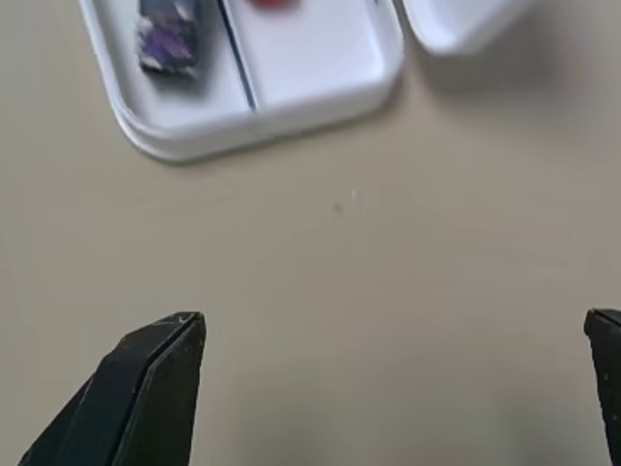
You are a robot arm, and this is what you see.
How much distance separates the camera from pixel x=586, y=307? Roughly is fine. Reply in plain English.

Looks like 21 centimetres.

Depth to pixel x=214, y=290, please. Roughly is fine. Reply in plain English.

Looks like 20 centimetres.

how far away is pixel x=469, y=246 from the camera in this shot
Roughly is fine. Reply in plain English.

21 centimetres.

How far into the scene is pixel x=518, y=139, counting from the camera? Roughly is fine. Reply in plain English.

That's 22 centimetres.

